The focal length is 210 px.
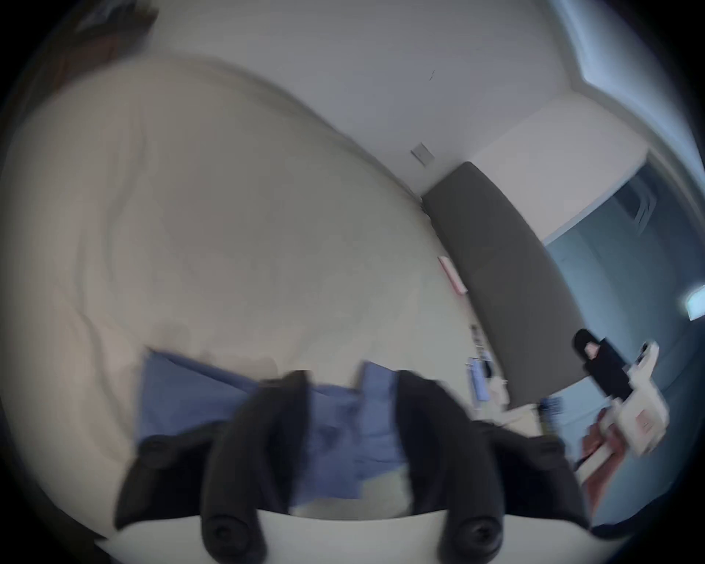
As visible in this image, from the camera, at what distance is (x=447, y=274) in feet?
3.109

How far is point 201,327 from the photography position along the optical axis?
189 mm

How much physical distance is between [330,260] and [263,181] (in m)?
0.220

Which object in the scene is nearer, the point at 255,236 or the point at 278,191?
the point at 255,236

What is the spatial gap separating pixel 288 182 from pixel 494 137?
1.573 meters

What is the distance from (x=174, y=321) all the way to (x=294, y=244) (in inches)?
9.14

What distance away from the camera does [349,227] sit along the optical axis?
0.516 m

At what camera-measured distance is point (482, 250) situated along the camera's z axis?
1.004 metres

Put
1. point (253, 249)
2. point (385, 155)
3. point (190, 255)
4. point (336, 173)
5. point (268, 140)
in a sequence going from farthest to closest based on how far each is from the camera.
point (385, 155)
point (336, 173)
point (268, 140)
point (253, 249)
point (190, 255)

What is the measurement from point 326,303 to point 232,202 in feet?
0.768

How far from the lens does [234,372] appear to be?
0.192 metres

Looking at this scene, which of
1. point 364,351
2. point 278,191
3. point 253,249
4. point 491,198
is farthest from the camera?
point 491,198

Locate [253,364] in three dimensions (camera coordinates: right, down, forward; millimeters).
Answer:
(-114, 94, 212)

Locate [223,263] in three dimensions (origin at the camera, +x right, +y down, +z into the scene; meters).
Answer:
(-0.173, -0.026, 0.243)

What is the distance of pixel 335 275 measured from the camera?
0.387 metres

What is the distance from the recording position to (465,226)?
111.8 centimetres

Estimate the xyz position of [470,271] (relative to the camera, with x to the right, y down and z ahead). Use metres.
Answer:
(0.651, -0.061, 1.034)

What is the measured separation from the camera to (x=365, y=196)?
27.79 inches

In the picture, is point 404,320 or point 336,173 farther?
point 336,173

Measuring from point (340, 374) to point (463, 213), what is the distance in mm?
1257

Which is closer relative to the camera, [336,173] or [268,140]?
[268,140]

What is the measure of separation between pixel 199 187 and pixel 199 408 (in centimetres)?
31.9

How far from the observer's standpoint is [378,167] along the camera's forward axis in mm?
1121
